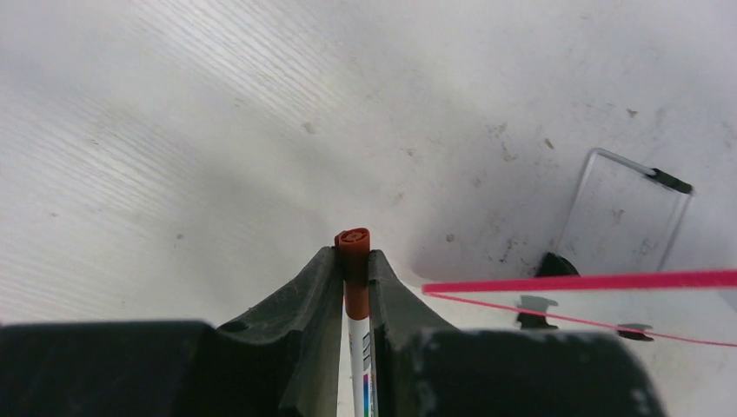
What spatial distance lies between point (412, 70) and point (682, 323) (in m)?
0.49

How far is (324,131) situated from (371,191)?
5.1 cm

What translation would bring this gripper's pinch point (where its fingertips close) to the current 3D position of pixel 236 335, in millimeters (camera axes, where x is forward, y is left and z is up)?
(-83, 18, -5)

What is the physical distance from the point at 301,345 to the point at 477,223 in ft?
0.82

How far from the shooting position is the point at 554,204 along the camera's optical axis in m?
0.32

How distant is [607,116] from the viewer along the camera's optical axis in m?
0.31

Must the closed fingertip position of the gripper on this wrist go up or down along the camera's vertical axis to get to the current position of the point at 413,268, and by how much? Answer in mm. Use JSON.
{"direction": "down", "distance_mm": 24}

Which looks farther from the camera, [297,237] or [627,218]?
[627,218]

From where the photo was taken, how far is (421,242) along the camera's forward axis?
28.1cm

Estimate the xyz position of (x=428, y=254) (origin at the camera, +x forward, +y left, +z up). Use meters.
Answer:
(0.287, -0.047, -0.032)

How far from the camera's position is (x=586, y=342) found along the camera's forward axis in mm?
33

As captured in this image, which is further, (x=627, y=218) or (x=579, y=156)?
(x=627, y=218)

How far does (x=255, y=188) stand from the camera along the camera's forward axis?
22.4cm

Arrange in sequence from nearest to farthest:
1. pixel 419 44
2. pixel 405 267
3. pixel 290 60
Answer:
1. pixel 290 60
2. pixel 419 44
3. pixel 405 267

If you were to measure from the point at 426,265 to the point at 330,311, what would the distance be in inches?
7.46

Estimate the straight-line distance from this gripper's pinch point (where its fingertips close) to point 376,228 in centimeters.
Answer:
11.4

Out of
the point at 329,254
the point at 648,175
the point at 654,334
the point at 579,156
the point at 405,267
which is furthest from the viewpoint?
the point at 654,334

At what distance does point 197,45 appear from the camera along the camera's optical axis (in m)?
0.19

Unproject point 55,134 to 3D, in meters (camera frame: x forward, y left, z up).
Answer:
(0.181, 0.152, 0.039)

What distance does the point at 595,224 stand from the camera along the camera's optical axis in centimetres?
34.7

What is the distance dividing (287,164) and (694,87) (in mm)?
377

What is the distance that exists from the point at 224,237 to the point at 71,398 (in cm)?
20.5

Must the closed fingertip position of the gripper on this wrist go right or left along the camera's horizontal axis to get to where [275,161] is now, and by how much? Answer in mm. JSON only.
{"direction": "left", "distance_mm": 49}

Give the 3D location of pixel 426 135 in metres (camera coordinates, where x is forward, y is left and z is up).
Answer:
(0.255, -0.041, 0.053)

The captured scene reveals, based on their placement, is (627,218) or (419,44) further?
(627,218)

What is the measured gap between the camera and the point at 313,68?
216 mm

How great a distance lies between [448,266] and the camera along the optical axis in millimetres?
297
